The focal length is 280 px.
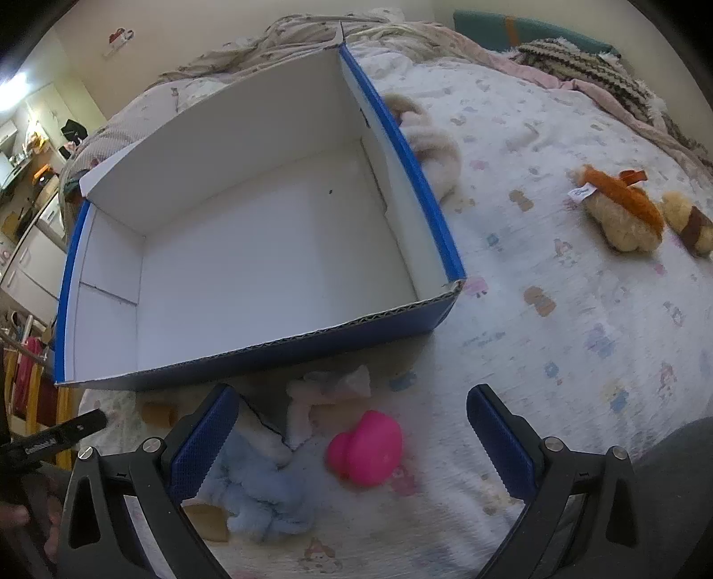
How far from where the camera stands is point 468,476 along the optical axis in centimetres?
14.3

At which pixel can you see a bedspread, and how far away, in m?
(579, 321), 0.163 m

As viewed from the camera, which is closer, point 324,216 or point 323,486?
point 323,486

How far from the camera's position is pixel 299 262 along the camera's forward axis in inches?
9.35

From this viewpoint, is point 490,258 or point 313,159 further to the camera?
point 313,159

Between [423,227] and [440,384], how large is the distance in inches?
4.42

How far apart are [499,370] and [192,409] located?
263mm

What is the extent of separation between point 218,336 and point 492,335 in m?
0.23

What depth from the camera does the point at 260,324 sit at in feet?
0.75

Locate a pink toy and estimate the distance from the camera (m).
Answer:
[368, 448], 0.142 m

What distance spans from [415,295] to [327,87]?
0.21 metres

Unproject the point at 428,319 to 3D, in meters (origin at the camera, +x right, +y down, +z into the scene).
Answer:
(0.036, 0.005, 0.130)

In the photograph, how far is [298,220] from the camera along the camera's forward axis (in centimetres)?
25.1

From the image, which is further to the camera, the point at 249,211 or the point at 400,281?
the point at 249,211

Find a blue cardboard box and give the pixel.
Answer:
(250,356)

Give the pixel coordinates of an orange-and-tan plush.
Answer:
(624, 218)

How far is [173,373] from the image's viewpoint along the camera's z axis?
125 mm

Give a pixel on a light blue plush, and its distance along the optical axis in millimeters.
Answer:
(263, 499), 130 millimeters

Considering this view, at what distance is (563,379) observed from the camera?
15.0cm

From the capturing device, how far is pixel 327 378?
0.605 ft

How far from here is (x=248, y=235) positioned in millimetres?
258

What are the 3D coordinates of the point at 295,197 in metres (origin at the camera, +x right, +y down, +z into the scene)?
(-0.061, -0.113, 0.259)
